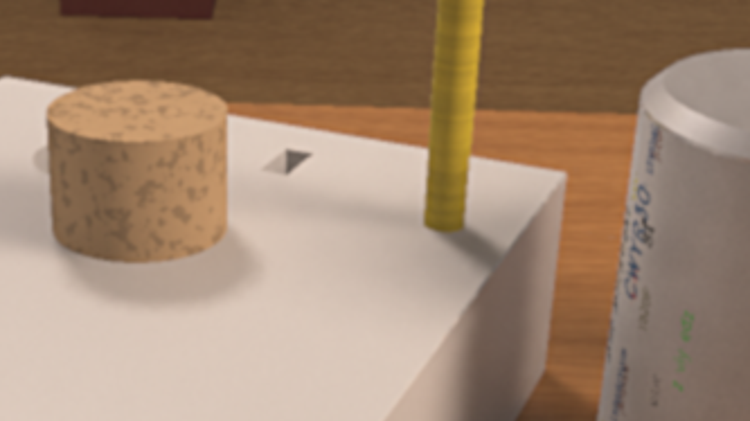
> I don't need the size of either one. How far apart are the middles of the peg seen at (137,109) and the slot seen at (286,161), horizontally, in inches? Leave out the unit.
2
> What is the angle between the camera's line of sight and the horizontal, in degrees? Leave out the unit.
23
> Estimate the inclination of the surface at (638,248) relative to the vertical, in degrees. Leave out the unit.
0
